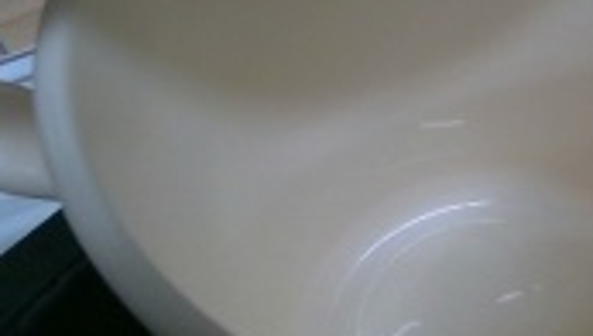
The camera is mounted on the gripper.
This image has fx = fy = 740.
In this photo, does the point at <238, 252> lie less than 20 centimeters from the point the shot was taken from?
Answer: Yes.
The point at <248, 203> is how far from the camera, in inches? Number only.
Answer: 4
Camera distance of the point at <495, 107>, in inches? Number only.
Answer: 5
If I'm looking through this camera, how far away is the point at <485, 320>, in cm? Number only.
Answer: 12
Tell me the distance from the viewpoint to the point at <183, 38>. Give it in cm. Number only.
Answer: 9
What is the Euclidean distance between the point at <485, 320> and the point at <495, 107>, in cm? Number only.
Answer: 4
